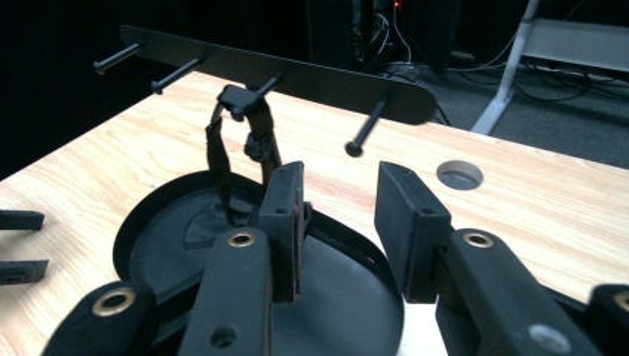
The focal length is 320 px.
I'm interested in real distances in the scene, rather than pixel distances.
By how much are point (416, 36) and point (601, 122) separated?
0.904 metres

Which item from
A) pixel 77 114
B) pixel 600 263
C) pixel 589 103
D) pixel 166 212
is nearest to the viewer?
pixel 600 263

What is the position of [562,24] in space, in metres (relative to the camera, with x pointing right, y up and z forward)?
(0.945, 0.582, 1.215)

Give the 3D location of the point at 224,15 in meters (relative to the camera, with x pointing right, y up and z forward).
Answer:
(-0.369, 0.671, 1.327)

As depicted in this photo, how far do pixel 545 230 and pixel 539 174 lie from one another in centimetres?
8.0

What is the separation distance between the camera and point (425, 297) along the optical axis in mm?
79

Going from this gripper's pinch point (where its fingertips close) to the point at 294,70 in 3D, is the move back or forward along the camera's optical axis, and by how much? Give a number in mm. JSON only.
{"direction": "forward", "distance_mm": 71}

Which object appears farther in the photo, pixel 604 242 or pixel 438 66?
pixel 438 66

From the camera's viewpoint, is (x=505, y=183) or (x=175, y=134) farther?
(x=175, y=134)

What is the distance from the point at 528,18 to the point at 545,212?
1.271 m

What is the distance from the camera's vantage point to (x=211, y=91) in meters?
0.582

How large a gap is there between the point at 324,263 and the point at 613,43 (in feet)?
4.918

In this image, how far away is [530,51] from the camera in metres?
1.322

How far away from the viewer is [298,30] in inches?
51.14

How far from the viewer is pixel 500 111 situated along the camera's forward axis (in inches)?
55.44

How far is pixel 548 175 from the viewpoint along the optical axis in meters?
0.348

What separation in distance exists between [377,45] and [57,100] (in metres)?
1.481

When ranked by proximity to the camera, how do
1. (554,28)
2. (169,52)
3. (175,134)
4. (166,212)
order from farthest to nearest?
1. (554,28)
2. (175,134)
3. (166,212)
4. (169,52)

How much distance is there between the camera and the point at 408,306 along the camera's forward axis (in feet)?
0.869

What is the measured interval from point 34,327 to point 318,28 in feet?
4.407

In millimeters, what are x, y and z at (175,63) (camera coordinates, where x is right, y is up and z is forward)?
(-103, 86, 240)

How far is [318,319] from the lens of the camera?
26.5cm

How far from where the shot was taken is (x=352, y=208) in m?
0.348

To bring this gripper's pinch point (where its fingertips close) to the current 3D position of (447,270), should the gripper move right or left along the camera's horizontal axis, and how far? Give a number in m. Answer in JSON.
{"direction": "right", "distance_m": 0.020}

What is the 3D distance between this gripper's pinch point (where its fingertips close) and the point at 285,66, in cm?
10.4

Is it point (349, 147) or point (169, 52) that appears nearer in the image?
point (349, 147)

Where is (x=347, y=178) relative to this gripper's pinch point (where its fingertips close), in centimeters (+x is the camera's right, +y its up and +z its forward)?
(3.1, 0.5, 27.0)
